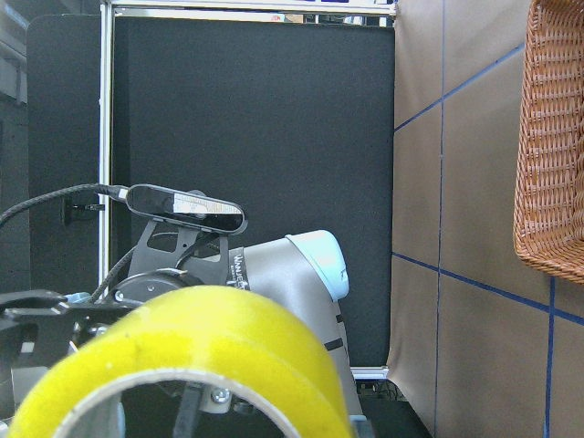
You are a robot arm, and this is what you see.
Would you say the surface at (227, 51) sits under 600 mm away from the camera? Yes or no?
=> No
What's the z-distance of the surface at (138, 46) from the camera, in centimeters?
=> 133.9 cm
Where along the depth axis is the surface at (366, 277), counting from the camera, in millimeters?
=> 1388 mm
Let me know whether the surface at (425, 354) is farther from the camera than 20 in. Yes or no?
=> Yes
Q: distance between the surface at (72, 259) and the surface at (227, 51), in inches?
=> 32.3 in
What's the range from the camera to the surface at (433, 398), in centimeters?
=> 100.1 cm
